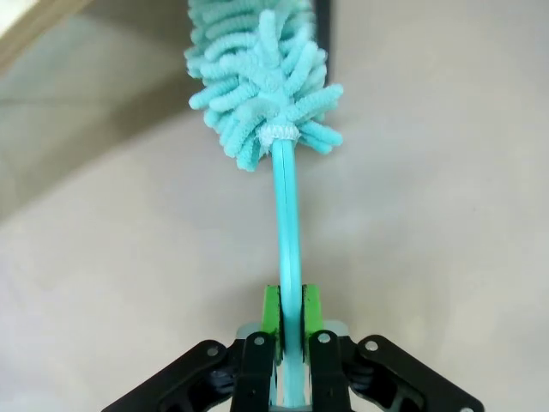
(1) What's the range from the camera to point x=240, y=221?
Solution: 209 mm.
(2) What's the camera depth reading for the duster at x=262, y=77?
Solution: 136 mm.
(3) how far away is point x=106, y=388 from the camera in this shot
Solution: 251 mm.
(4) For the log: distance between point x=274, y=347 and the duster at x=262, y=77?
Solution: 114 mm.
(5) Ranking point x=274, y=347 and point x=99, y=181 by distance from the camera, which comes out farther?
Solution: Point x=99, y=181.
(6) Which is closer: point x=431, y=231, point x=33, y=109?
Solution: Point x=431, y=231.
(7) Point x=148, y=277 — depth?
Solution: 230 mm.
